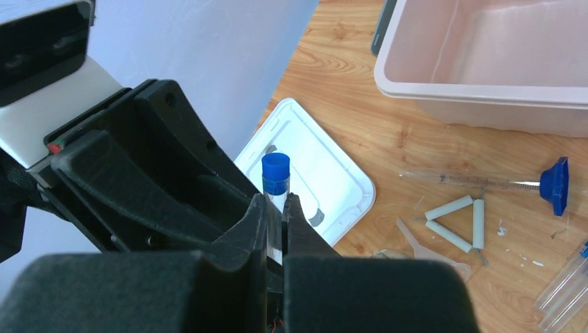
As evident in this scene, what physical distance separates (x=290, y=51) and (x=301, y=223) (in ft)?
2.161

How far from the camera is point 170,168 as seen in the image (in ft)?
0.520

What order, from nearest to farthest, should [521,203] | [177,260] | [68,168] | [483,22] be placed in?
[177,260], [68,168], [521,203], [483,22]

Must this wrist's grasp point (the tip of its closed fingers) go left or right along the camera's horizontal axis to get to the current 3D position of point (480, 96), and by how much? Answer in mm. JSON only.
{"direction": "right", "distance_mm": 158}

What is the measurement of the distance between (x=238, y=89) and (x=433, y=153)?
1.403 feet

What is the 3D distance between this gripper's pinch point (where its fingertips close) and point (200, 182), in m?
0.045

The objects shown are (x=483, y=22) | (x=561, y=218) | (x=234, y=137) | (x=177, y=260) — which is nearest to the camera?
(x=177, y=260)

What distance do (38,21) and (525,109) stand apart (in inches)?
12.96

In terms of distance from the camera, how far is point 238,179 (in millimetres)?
161

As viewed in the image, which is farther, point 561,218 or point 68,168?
point 561,218

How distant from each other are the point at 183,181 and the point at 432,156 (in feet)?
1.110

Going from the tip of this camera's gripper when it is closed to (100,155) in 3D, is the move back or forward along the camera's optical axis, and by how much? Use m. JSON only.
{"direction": "back", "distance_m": 0.029}

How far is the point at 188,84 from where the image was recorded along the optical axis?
0.582m

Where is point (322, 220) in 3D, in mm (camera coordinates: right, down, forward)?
(49, 88, 474)

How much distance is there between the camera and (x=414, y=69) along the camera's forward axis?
347 millimetres

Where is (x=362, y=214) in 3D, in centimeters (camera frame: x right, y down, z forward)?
(10.2, 7.1, 42.3)

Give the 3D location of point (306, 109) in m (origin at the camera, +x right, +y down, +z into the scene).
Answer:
(0.029, -0.106, 0.573)

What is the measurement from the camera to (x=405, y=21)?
1.035 ft

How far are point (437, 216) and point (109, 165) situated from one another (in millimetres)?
351

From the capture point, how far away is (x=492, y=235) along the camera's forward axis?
327mm

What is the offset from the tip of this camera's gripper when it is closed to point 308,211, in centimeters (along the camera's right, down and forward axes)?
(3.4, 5.8, 34.9)

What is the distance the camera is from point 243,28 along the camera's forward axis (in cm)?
60.7

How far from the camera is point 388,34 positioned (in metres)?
0.314

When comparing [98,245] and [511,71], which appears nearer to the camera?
[98,245]

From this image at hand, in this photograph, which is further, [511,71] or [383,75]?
[511,71]

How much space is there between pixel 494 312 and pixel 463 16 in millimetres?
363

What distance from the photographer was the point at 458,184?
362mm
